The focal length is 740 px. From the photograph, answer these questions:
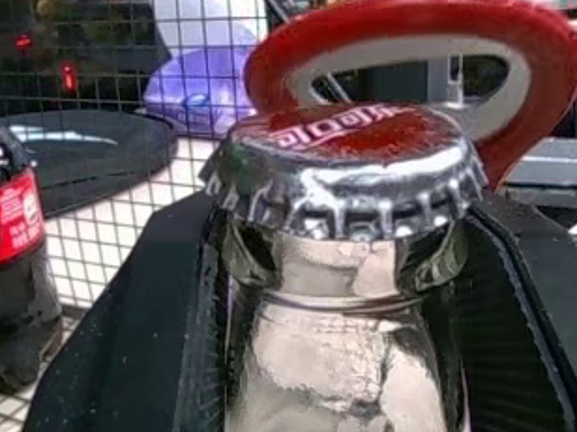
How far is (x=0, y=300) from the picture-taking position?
322 mm

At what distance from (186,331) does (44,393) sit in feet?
0.04

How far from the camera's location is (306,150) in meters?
0.07

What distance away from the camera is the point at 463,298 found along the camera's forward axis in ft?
0.28

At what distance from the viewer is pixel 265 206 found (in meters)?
0.07

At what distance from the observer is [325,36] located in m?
0.09

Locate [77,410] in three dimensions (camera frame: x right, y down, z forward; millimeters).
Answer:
(-17, 16, 62)

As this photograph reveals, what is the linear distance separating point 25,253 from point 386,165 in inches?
11.18

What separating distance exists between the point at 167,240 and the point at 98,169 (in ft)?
1.59

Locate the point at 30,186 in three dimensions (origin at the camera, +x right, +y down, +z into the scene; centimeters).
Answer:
(-11.4, -1.4, 32.4)

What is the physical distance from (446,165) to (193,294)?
27 millimetres

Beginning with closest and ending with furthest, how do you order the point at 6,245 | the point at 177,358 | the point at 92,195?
the point at 177,358 → the point at 6,245 → the point at 92,195

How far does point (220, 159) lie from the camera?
0.08 metres

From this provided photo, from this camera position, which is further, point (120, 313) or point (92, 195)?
point (92, 195)

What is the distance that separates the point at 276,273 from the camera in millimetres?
76

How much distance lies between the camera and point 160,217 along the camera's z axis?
3.36 inches

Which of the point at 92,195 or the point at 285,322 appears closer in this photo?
the point at 285,322

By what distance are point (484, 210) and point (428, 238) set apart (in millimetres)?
15

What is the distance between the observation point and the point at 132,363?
6.4 cm

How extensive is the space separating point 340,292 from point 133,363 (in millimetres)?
22

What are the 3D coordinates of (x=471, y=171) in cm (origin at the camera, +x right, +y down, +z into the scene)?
(1.8, -0.5, 7.4)

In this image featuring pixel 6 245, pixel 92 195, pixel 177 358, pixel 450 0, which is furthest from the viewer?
pixel 92 195

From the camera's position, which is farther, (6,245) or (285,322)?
(6,245)
